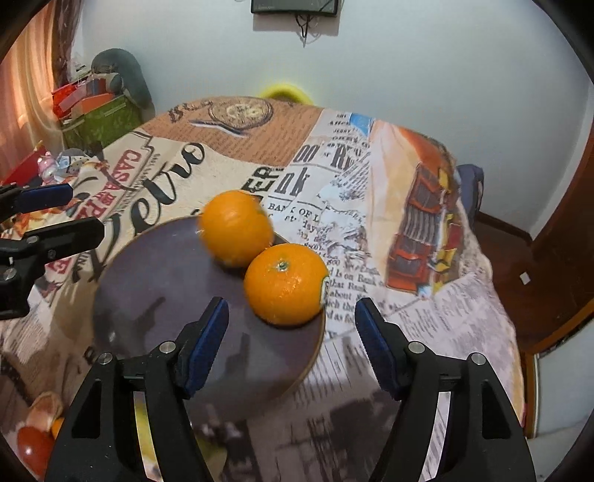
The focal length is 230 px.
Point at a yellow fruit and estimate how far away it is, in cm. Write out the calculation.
Pixel: (285, 281)
Endpoints: (244, 278), (326, 291)
Size in pixels = √((326 - 244)² + (291 - 278)²) = 83 px
Real size ≈ 5.9 cm
Distance = focal length × real size / size in pixels = 230 × 5.9 / 83 = 16.3 cm
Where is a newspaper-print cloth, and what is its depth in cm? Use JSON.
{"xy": [362, 190], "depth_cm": 27.8}
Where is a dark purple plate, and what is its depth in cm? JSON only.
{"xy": [159, 283], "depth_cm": 18.1}
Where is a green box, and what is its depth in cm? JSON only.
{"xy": [114, 112], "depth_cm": 90.1}
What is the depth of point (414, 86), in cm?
79.7
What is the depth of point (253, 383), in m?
0.133
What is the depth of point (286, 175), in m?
0.297
